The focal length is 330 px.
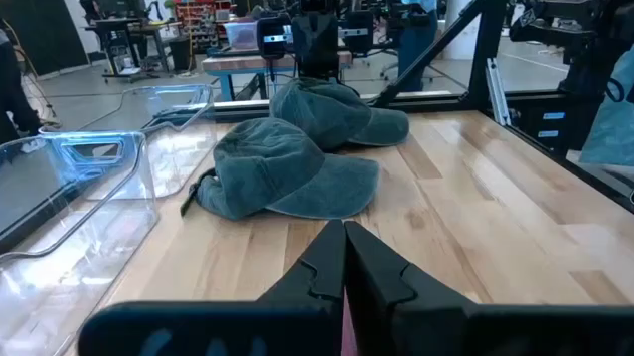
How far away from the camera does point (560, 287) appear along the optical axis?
281 mm

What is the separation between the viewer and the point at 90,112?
3.345 meters

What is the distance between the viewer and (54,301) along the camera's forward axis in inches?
12.00

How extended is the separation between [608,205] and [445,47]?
414 millimetres

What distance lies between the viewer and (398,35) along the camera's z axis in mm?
1698

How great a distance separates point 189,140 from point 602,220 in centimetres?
64.3

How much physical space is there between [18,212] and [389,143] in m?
0.555

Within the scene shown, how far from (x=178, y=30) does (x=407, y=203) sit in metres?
4.625

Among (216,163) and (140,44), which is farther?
(140,44)

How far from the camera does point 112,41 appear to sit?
4.096 metres

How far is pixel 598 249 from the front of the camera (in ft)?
1.043

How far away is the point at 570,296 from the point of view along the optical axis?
27.2cm

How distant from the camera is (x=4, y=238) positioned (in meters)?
0.381

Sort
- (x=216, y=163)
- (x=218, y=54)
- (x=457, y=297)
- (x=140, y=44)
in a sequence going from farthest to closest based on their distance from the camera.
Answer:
(x=140, y=44)
(x=218, y=54)
(x=216, y=163)
(x=457, y=297)

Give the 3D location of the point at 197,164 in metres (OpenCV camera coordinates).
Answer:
(-0.200, -0.022, 0.542)

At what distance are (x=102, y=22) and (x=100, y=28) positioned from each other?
0.077m

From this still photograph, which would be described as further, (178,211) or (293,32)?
(293,32)

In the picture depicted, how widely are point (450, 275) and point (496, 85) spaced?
49.4 cm

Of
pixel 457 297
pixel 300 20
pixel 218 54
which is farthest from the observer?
pixel 218 54

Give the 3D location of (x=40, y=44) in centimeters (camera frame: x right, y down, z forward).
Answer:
(-350.9, -169.3, 412.9)

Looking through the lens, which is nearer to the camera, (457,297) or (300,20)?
(457,297)

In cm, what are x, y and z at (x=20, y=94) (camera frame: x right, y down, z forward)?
(-255.6, -71.7, 280.0)

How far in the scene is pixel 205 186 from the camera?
0.437m
